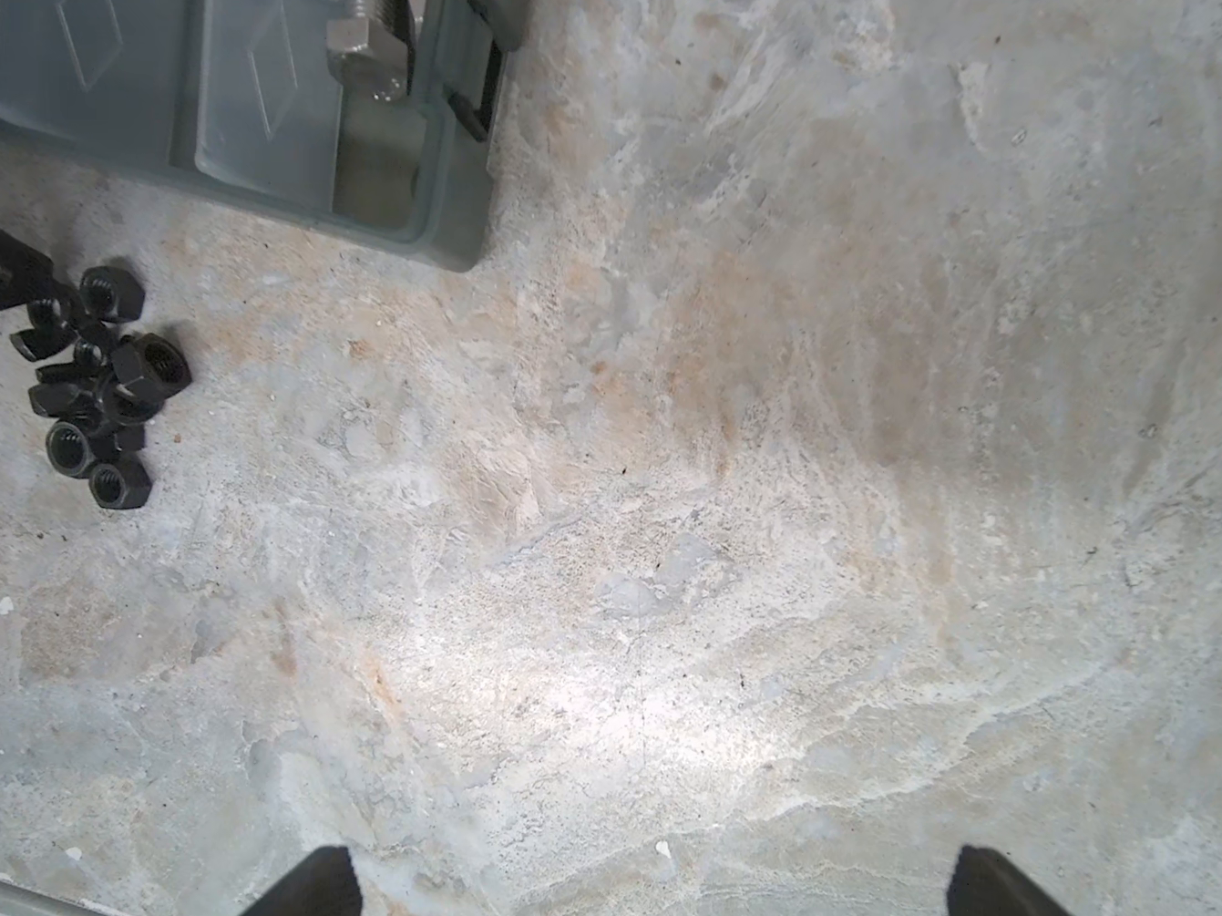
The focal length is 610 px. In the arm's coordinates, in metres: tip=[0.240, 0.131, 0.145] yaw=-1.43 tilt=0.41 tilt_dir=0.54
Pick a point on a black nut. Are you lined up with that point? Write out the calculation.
Black nut: pixel (148, 364)
Spot straight below the gripper: (704, 641)
Offset right in the picture ≈ -0.214 m
Offset up in the picture ≈ 0.099 m
Picture right, in the arm's axes = (cos(yaw), sin(yaw)) = (cos(-1.43), sin(-1.43)) = (0.140, -0.990)
Picture up, in the arm's axes = (-sin(yaw), cos(yaw)) = (0.990, 0.140)
Move = offset right * picture right + offset up * picture up = -0.214 * (0.140, -0.990) + 0.099 * (0.990, 0.140) = (0.068, 0.226) m
Target = tip + move = (0.240, 0.131) + (0.068, 0.226) = (0.308, 0.357) m
Distance to move = sqrt(0.068^2 + 0.226^2) = 0.236 m
Lined up (within 0.02 m)? 0.236 >= 0.02, so no
